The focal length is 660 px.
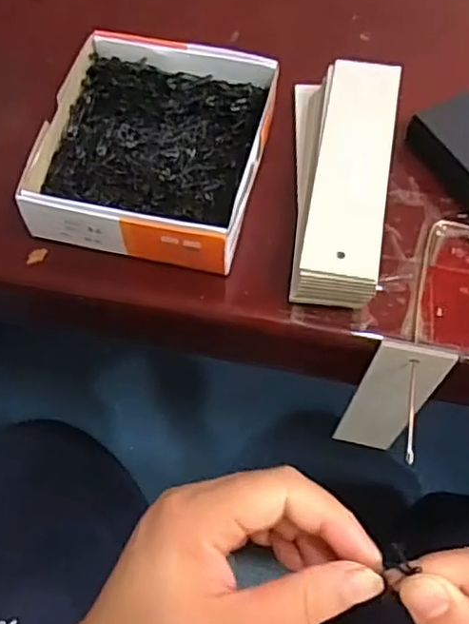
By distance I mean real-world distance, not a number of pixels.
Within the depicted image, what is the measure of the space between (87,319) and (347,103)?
743 millimetres

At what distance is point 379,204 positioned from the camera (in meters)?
0.300

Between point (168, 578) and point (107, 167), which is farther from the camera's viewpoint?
point (107, 167)

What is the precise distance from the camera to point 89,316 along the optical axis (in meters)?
1.004

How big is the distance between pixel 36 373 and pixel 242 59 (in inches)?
31.86

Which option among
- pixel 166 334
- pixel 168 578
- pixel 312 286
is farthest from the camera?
pixel 166 334

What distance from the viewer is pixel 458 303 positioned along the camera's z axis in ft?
1.005

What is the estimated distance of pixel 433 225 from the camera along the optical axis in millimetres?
326

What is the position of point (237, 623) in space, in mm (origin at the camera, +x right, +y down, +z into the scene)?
(1, 106, 221)

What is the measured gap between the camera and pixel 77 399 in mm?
1048

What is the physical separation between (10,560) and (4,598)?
0.089 ft

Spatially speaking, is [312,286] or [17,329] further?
[17,329]

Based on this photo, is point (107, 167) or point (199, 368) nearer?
point (107, 167)

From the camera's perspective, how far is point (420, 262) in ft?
1.036

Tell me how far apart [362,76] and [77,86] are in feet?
0.469

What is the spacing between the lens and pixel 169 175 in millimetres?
324

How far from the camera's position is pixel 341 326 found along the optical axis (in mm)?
299

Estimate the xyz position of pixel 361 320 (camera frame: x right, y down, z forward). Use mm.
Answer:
(57, 4, 302)

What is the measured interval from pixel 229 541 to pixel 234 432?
32.04 inches

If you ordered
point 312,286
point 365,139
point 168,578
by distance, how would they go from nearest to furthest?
point 168,578 < point 312,286 < point 365,139

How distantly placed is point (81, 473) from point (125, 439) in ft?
1.740

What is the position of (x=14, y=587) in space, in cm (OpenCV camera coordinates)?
(-15.4, 19.3, 44.8)

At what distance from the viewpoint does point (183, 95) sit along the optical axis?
34.0 centimetres
